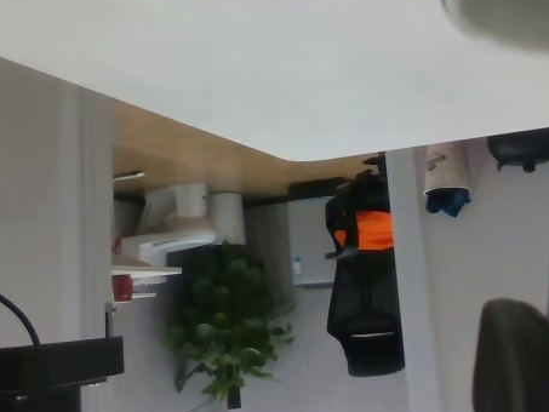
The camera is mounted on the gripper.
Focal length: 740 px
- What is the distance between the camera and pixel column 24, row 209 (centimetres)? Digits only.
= 226.3
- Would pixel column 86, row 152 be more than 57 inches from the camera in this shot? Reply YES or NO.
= YES.
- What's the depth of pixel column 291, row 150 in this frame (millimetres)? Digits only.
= 697
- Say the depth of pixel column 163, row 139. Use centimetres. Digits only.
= 469.0
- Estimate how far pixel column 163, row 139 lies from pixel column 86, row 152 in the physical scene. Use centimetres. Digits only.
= 237.4
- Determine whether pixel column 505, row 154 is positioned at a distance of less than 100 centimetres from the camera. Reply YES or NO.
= NO.
